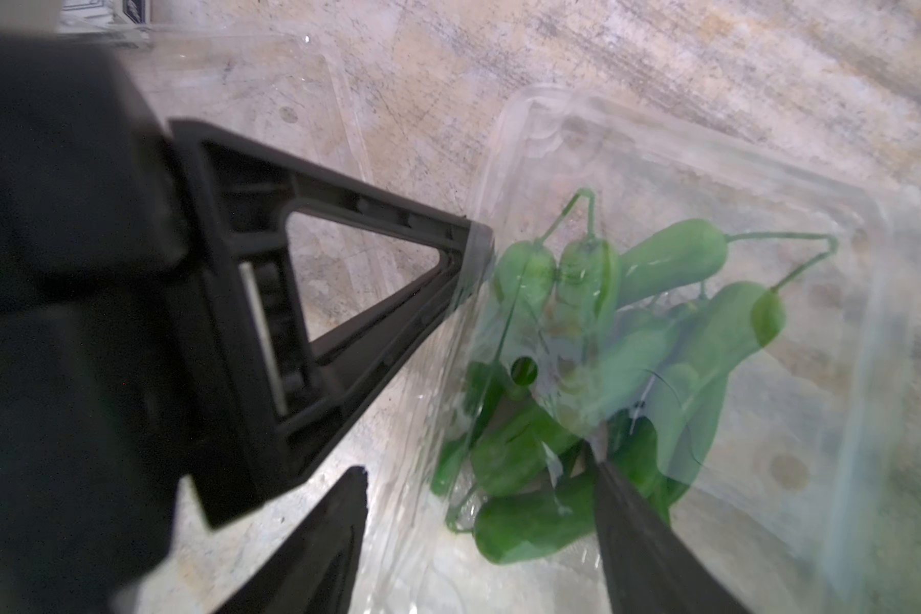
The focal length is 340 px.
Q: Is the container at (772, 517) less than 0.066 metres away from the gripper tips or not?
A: no
